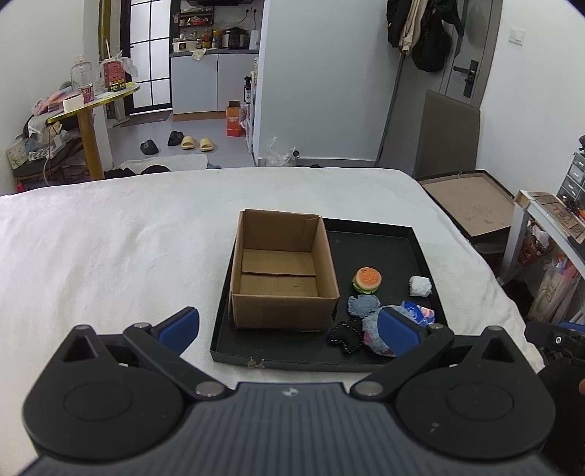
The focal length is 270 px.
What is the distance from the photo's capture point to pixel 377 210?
28.77 inches

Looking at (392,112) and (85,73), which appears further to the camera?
(392,112)

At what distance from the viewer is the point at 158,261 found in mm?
523

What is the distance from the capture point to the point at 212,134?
7.229 ft

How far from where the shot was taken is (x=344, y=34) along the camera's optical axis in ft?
4.195

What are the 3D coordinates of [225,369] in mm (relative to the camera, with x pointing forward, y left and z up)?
(371, 96, -190)

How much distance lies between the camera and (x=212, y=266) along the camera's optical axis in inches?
20.82

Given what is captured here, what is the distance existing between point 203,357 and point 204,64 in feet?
8.830

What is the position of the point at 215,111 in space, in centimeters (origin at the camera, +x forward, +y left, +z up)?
(251.1, 76.0, 136.6)

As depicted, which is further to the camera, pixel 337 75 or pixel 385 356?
pixel 337 75

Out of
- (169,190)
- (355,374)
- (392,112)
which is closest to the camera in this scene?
(355,374)

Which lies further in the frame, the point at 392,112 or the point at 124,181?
the point at 392,112

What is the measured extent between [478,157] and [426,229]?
2.338 feet

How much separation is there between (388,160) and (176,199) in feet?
5.198

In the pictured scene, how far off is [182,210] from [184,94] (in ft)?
7.629

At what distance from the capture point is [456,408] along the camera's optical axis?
0.150ft

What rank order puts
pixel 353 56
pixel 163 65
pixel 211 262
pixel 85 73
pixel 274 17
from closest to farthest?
pixel 211 262 < pixel 85 73 < pixel 274 17 < pixel 353 56 < pixel 163 65

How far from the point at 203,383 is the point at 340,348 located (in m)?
0.389

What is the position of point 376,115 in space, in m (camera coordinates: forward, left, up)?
(1.691, -0.608, 0.900)

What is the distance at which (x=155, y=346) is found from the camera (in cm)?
7.6

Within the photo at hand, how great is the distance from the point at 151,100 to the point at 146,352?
11.407 feet

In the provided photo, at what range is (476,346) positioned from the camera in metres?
0.069

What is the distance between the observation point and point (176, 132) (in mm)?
2005
